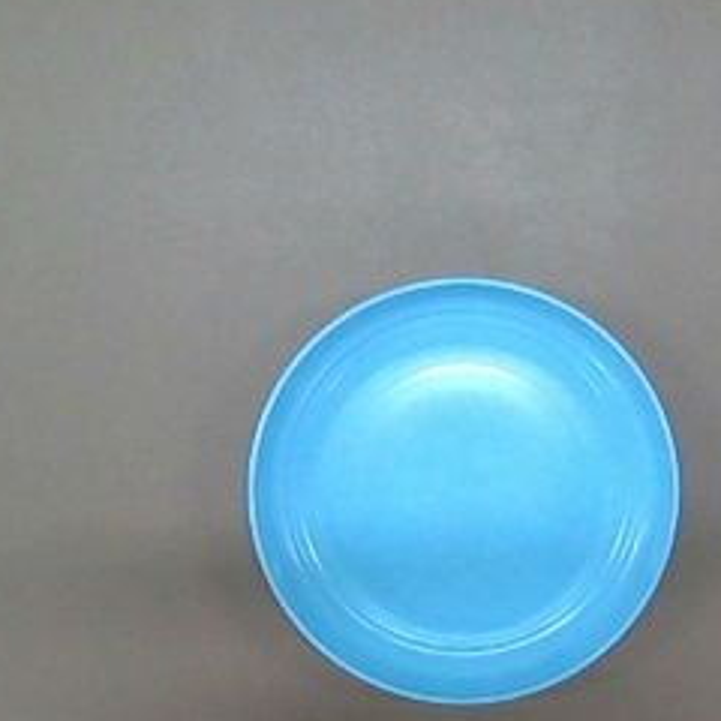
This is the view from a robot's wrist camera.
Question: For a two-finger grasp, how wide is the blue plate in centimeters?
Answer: The blue plate has a width of 19.6cm.

